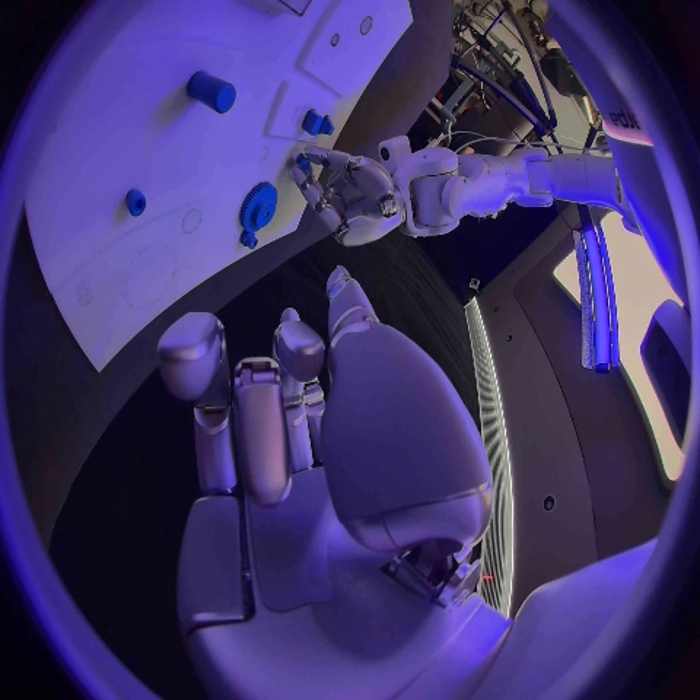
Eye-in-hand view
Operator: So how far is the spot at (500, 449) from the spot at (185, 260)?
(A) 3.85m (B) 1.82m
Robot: (B)
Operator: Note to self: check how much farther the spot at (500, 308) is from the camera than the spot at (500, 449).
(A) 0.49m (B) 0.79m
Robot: (B)
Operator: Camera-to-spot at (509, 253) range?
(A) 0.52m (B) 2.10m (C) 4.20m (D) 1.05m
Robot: (B)
